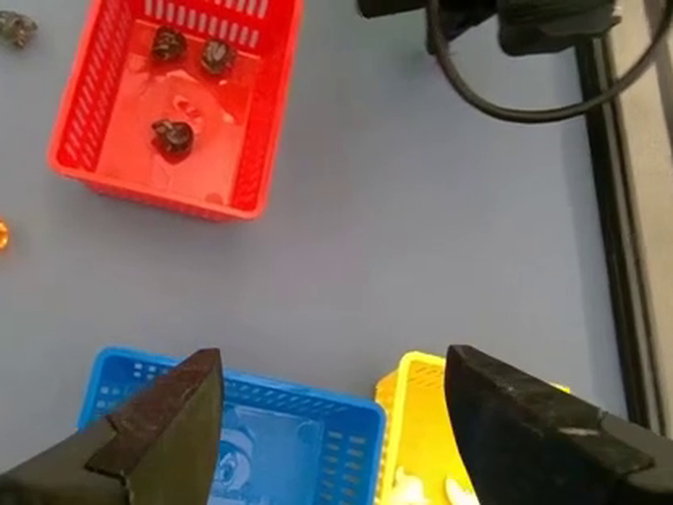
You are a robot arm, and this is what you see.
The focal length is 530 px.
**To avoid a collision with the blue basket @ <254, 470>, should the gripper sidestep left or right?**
right

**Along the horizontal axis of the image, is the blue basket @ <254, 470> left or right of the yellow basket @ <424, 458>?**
left

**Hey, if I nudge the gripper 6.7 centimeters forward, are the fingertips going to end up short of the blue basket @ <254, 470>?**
yes

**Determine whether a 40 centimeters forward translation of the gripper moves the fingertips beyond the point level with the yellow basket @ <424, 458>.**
yes

